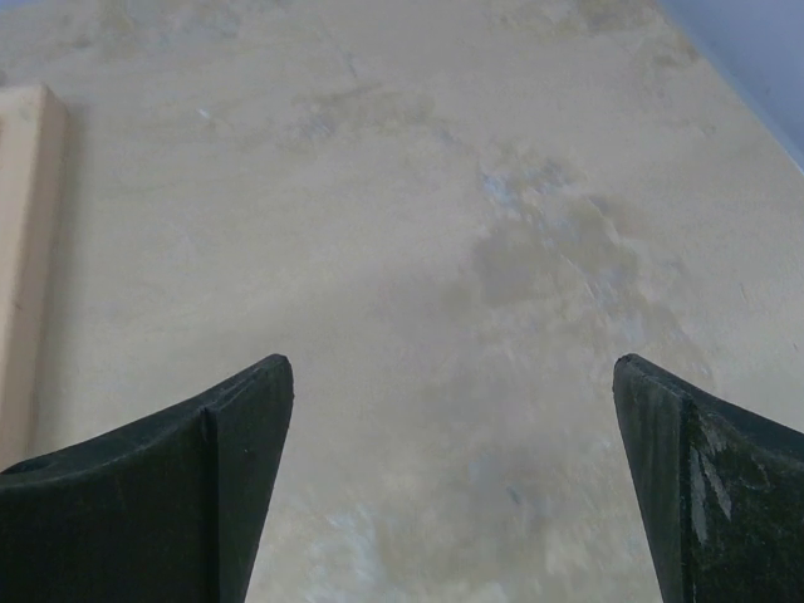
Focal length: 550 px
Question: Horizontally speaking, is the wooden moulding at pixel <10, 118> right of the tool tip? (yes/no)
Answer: no

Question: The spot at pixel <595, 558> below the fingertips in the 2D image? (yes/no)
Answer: Yes.

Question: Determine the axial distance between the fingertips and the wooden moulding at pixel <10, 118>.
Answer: 16.6 centimetres ahead.

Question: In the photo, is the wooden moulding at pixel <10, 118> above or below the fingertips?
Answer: The wooden moulding at pixel <10, 118> appears above the fingertips in the photo.

